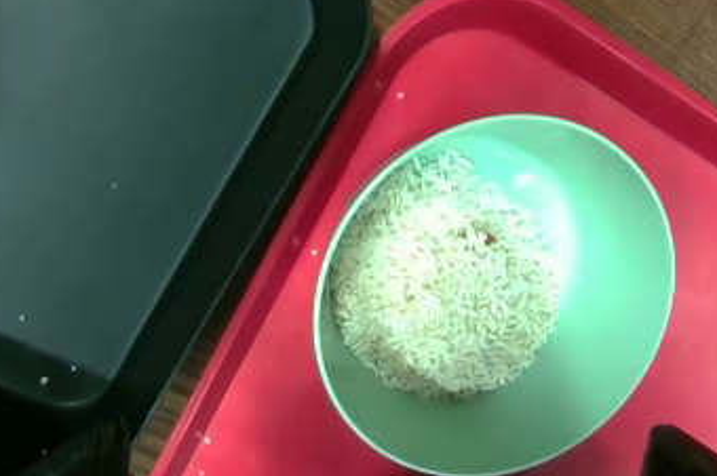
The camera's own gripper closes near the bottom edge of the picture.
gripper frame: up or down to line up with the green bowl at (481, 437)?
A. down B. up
A
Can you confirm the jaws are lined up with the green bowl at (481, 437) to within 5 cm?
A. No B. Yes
A
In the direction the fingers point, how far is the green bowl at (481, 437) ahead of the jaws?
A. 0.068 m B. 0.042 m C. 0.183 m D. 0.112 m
D
